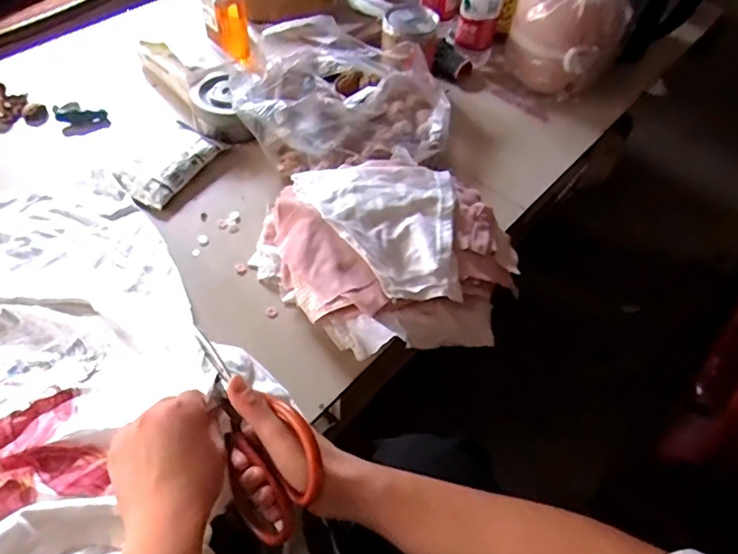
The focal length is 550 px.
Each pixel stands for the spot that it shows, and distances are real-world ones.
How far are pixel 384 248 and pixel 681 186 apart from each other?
3.492ft

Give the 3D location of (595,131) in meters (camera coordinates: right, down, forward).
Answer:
(0.351, -0.225, 0.847)

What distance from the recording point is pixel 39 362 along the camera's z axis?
0.547m

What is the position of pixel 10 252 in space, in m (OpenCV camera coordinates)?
(-0.406, -0.028, 0.621)

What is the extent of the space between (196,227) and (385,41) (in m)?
0.390

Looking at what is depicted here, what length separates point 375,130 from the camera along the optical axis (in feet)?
2.491

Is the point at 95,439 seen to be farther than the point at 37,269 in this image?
No

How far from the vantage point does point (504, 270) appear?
0.635m

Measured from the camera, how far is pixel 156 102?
817 mm

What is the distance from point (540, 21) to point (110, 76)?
0.645 meters

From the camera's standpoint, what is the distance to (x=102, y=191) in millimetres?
684

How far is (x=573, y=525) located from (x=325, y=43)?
734mm

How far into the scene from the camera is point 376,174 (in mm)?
639

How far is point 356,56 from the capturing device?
2.664ft

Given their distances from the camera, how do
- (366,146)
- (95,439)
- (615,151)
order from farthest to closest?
1. (615,151)
2. (366,146)
3. (95,439)

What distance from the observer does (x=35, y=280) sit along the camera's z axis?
605 mm

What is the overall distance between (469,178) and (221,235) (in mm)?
351

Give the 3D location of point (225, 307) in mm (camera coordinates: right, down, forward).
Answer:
(-161, 34, 612)

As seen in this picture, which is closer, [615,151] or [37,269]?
[37,269]

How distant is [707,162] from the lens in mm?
1305

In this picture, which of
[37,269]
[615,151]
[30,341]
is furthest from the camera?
[615,151]

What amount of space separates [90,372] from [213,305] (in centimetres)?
14.0

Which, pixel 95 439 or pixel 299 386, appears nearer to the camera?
pixel 95 439
